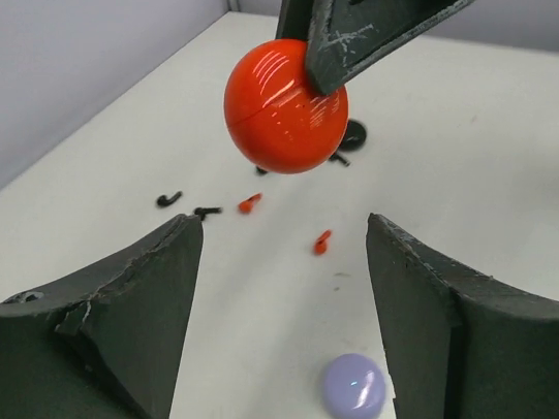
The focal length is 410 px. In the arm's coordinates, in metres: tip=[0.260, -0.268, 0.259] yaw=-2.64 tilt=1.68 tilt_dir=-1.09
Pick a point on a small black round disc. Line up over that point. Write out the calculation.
Small black round disc: at (353, 140)
Going straight down, the gripper lands at: (330, 416)
Error right in the image ≈ 0.053 m
Error up in the image ≈ 0.305 m
Image right, in the arm's axes = (cos(yaw), sin(yaw)) = (cos(-2.64), sin(-2.64)) = (-0.877, -0.481)
Image up, in the arm's axes = (-sin(yaw), cos(yaw)) = (0.481, -0.877)
Move = error right × image right + error up × image up = 0.053 × (-0.877, -0.481) + 0.305 × (0.481, -0.877) = (0.100, -0.293) m
New position = tip + move = (0.260, -0.268) + (0.100, -0.293) = (0.360, -0.561) m
Length of the move = √(0.100² + (-0.293)²) = 0.310 m
Lined up before moving (within 0.02 m)? 0.310 ≥ 0.02, so no
